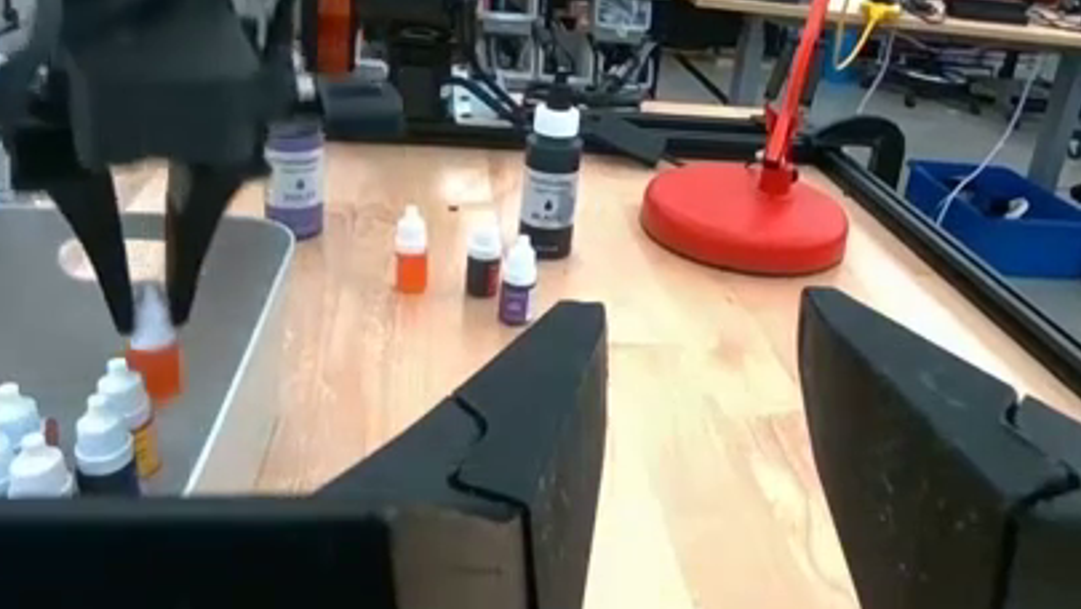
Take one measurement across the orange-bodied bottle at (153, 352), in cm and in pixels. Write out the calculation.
Physical size ≈ 4.5 cm
Opposite edges: (153, 287), (153, 404)
Apparent size = 404 - 287 = 117 px
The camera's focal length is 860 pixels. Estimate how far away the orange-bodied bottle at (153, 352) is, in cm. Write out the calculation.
Distance from the camera = focal length × physical size / apparent size = 860 × 4.5 / 117 = 33.1 cm
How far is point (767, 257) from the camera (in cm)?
55.4
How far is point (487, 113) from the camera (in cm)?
75.9
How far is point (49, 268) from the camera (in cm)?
33.7
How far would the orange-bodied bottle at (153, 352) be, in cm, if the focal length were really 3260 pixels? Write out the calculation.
Distance from the camera = focal length × physical size / apparent size = 3260 × 4.5 / 117 = 125.4 cm
